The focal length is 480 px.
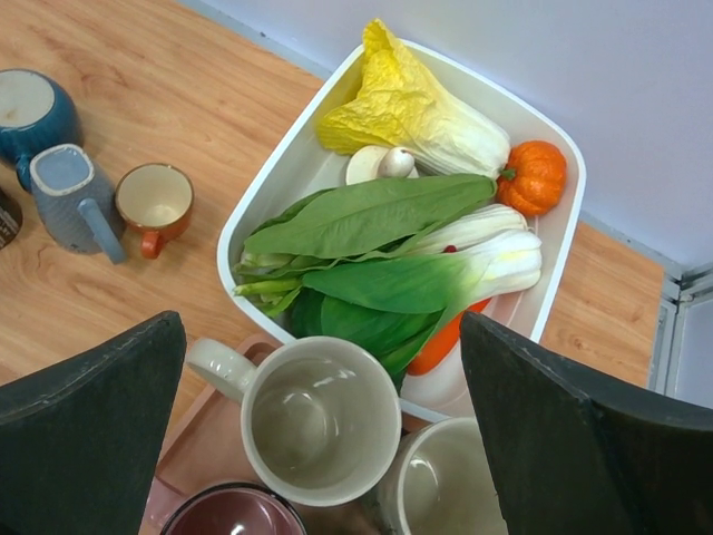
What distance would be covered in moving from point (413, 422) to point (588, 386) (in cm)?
31.1

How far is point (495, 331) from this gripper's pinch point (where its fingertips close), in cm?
5.6

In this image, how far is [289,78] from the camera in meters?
0.555

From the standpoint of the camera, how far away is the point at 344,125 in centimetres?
45.9

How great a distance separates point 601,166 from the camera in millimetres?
550

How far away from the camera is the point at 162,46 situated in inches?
20.68

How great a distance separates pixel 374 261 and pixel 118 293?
230mm

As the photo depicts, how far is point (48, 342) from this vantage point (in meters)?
0.383

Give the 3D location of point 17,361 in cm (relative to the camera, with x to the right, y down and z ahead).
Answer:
(-27.8, 7.7, 37.2)

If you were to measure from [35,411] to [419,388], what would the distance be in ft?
1.309

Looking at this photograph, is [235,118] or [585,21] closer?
[585,21]

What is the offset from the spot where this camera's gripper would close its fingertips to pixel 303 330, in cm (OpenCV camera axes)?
(-2.7, 3.2, 22.4)

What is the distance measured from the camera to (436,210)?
1.477 ft

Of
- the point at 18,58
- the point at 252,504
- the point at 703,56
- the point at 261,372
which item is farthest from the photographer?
the point at 18,58

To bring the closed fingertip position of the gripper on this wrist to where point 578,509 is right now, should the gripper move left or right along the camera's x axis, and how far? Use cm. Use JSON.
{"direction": "right", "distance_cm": 5.2}

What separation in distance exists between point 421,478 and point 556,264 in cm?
22.6

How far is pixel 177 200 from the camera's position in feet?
1.328

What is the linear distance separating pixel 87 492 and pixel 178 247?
0.383m

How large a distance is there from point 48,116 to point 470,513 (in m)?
0.469

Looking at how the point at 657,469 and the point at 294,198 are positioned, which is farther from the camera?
the point at 294,198

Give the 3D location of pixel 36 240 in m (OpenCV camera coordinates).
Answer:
(-0.289, -0.025, 0.411)

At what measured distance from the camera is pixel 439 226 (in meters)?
0.454

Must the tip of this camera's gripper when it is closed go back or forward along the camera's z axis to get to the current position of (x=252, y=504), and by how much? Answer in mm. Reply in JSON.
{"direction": "forward", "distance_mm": 156}

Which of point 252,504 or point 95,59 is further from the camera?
point 95,59

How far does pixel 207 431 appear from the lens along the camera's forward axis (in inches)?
14.87

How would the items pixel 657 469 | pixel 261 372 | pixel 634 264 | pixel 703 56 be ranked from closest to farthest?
1. pixel 657 469
2. pixel 261 372
3. pixel 703 56
4. pixel 634 264

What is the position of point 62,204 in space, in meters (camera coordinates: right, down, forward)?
(-0.226, -0.049, 0.353)
